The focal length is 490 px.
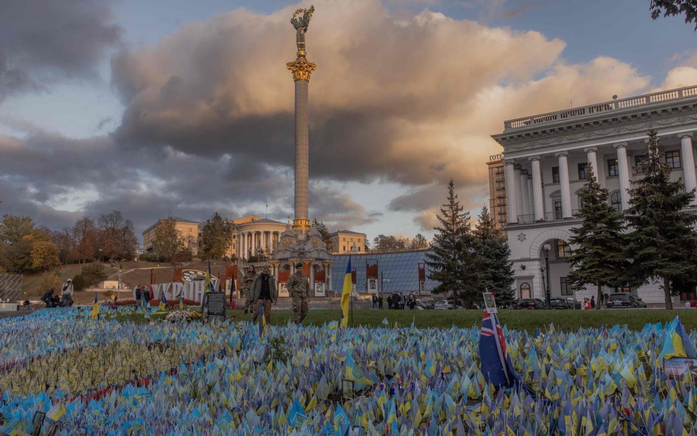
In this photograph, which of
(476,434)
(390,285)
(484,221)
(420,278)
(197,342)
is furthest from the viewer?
(390,285)

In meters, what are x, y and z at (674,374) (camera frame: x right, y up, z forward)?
(3.31, -1.58, 4.92)

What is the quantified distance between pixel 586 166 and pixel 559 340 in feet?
166

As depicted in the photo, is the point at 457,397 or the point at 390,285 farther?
the point at 390,285

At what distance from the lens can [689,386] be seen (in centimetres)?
468

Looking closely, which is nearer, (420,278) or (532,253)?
(532,253)

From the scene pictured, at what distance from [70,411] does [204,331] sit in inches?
237

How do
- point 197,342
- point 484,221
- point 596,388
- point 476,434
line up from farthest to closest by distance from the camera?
1. point 484,221
2. point 197,342
3. point 596,388
4. point 476,434

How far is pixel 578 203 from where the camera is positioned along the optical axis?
51.2 metres

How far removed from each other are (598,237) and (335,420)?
110ft

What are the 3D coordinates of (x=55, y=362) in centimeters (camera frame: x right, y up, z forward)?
(-487, -240, 809)

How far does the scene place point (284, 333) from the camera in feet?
31.9

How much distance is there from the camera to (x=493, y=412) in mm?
3885

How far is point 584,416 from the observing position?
3.75m

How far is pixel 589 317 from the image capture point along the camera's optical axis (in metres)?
14.9

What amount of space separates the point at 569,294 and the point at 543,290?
3488 millimetres

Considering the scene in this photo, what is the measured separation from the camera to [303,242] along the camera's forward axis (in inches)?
2334

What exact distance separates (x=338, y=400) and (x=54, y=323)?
632 inches

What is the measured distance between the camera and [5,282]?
54500 mm

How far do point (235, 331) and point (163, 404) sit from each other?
17.3ft

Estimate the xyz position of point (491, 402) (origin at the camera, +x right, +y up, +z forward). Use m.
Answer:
(1.25, -1.60, 4.23)

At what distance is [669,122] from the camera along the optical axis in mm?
45812
